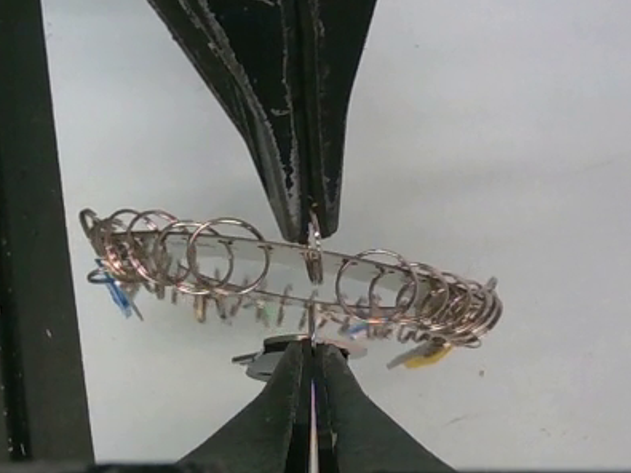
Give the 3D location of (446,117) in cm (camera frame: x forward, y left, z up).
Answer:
(46.8, -9.7, 8.7)

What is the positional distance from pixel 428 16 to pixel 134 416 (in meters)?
0.357

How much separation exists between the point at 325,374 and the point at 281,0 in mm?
69

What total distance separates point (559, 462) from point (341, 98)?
0.367 metres

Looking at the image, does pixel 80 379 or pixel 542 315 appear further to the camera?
pixel 542 315

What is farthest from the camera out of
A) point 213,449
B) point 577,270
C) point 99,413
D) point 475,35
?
point 475,35

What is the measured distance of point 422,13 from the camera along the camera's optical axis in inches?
19.19

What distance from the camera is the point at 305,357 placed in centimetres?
12.7

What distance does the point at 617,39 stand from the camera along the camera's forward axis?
0.528 m

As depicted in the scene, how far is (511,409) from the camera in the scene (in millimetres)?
416

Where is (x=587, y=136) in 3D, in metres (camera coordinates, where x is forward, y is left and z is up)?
(0.494, -0.213, 0.078)

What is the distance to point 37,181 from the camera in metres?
0.386

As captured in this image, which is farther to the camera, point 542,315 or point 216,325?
point 542,315

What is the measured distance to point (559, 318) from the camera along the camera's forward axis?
0.444 metres

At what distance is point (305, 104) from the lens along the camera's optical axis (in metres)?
0.138

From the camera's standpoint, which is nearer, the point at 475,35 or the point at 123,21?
the point at 123,21

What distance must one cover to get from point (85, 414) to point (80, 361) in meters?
0.031

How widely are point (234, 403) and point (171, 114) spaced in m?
0.191

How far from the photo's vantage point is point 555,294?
1.471ft

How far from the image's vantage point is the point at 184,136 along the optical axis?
1.355ft

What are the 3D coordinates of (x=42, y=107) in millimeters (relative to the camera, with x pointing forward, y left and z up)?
(400, 172, 81)

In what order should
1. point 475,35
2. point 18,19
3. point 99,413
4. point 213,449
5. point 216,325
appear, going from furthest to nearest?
point 475,35, point 18,19, point 216,325, point 99,413, point 213,449

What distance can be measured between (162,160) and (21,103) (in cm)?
9.3
